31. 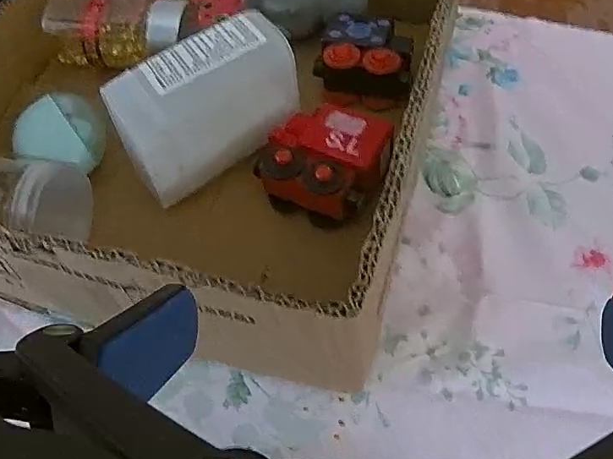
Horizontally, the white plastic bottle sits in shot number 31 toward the left.
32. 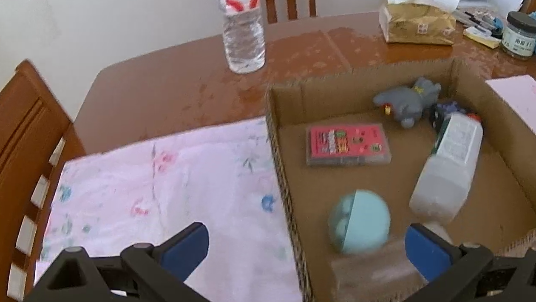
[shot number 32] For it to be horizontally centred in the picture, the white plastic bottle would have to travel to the left.
